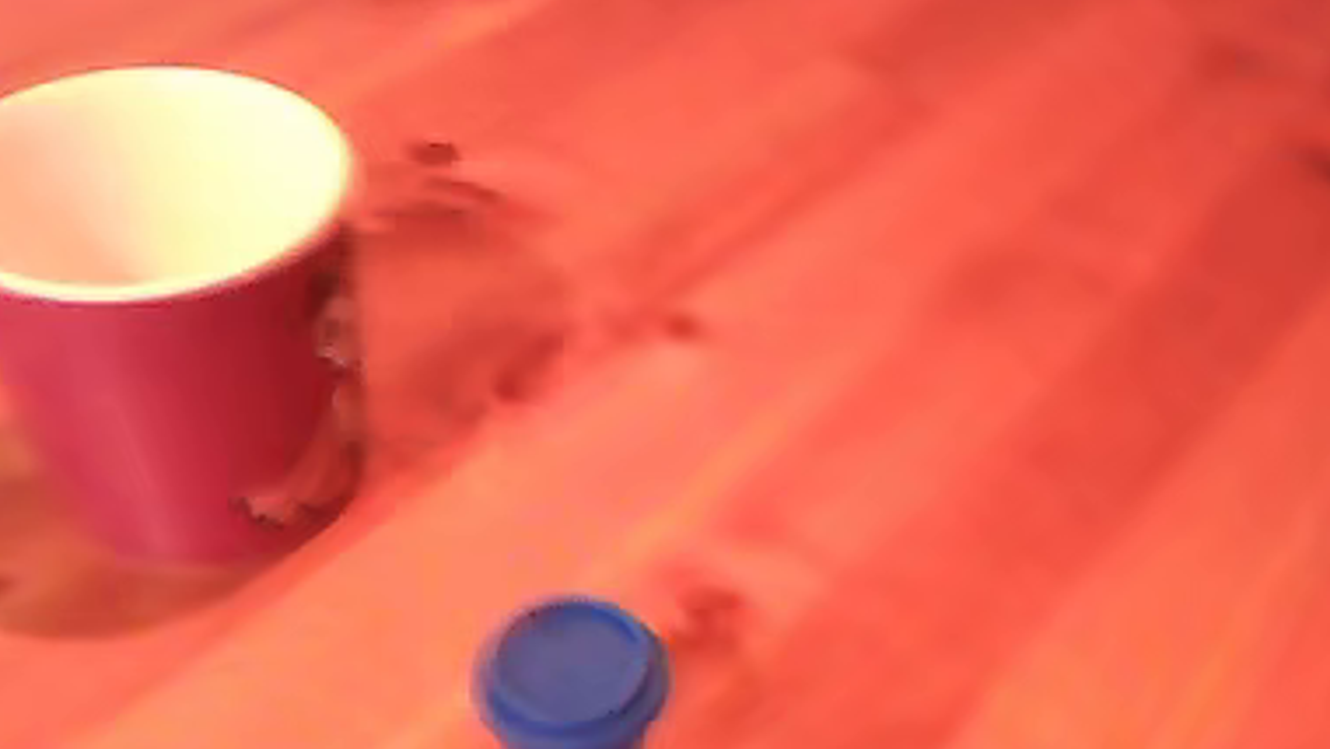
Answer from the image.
To grasp the cup, what opening width is needed? Reply in plain English.
I'd put it at 7.9 cm.
Estimate the distance from the camera to the capsule. Reply in plain English.
I'd say 28.6 cm.
